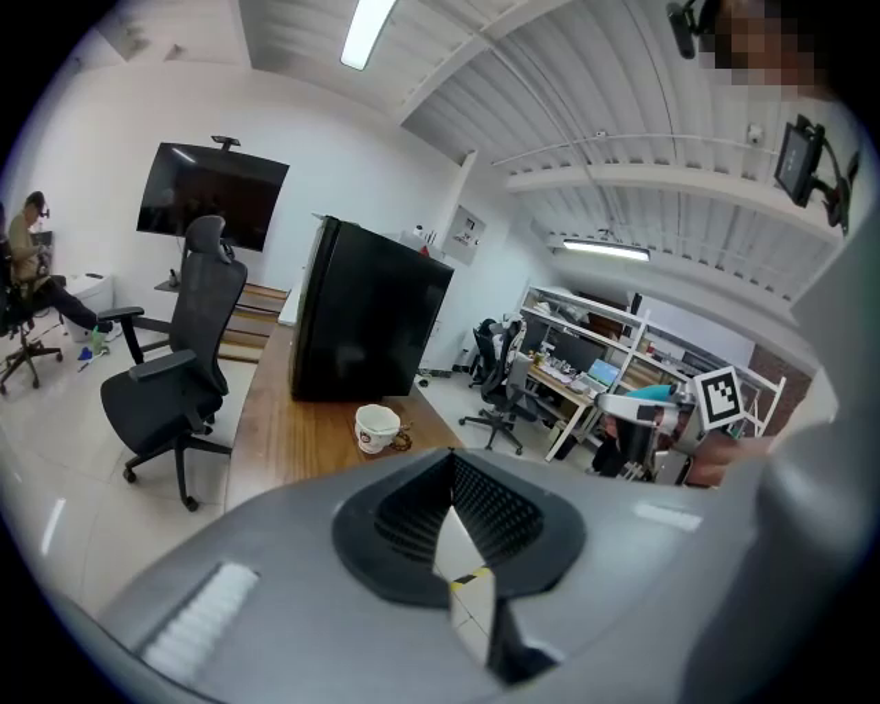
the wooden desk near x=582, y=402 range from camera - 1671 mm
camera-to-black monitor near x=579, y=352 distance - 2380 mm
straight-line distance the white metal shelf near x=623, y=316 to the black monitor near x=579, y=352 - 960 mm
